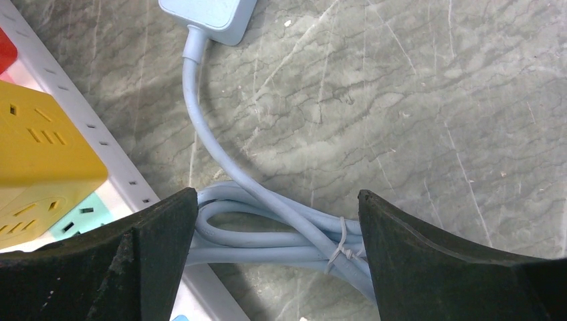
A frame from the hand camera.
If the robot picked up the yellow cube adapter at <53, 172>, it would carry it to the plug at <219, 17> by moving it to the right in the frame.
Sliding the plug at <219, 17> over to the yellow cube adapter at <53, 172> would move it in the image in this vertical direction: down.
